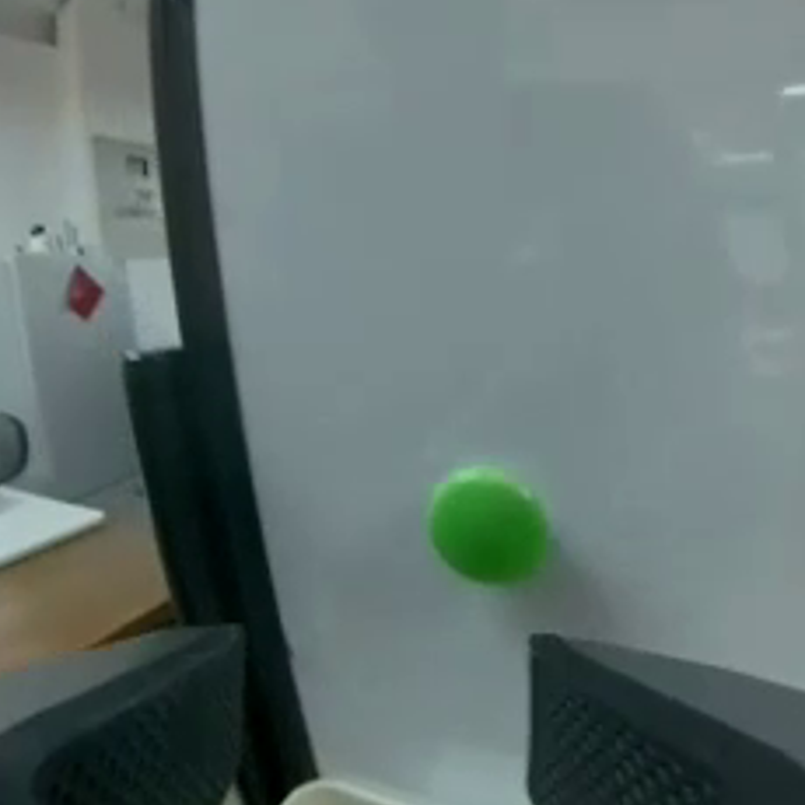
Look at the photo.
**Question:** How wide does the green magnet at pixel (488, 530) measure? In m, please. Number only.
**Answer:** 0.035

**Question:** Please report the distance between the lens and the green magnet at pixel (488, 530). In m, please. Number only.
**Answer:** 0.143

